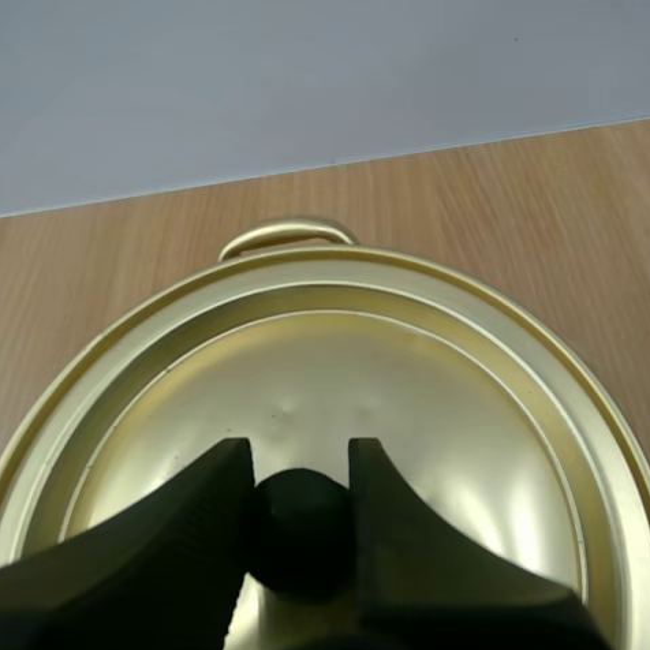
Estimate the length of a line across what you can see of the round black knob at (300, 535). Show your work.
Physical size ≈ 2.6 cm
Opposite edges: (296, 599), (306, 469)
Size in pixels = √((306 - 296)² + (599 - 469)²) = 130 px
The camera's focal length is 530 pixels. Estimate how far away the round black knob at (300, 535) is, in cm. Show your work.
Depth = focal length × physical size / size in pixels = 530 × 2.6 / 130 = 10.6 cm
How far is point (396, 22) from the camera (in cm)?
23.7
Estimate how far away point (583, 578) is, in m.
0.126
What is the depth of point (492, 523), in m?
0.135
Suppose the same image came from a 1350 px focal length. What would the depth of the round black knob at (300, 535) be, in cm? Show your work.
Depth = focal length × physical size / size in pixels = 1350 × 2.6 / 130 = 27.0 cm
